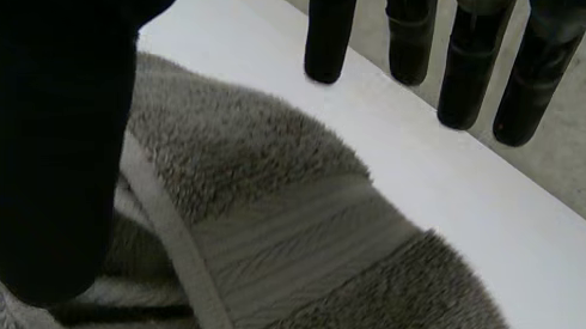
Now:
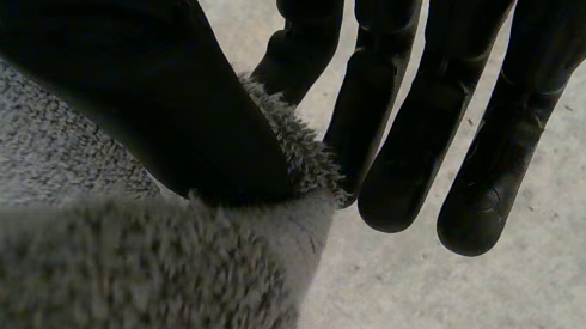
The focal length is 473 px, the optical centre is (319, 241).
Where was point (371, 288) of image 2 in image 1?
out of view
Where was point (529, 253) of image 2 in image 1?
out of view
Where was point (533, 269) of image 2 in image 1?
out of view
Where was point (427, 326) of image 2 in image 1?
out of view
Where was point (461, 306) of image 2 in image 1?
out of view
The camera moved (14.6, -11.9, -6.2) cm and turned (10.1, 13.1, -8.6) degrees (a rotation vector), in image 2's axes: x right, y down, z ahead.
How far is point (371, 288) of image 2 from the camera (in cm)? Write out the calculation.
Same point in image 1: out of view, so can't triangulate
Depth by eye ~ 73.7 cm
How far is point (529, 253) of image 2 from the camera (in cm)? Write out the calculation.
Same point in image 1: out of view, so can't triangulate
Depth by eye ~ 63.6 cm
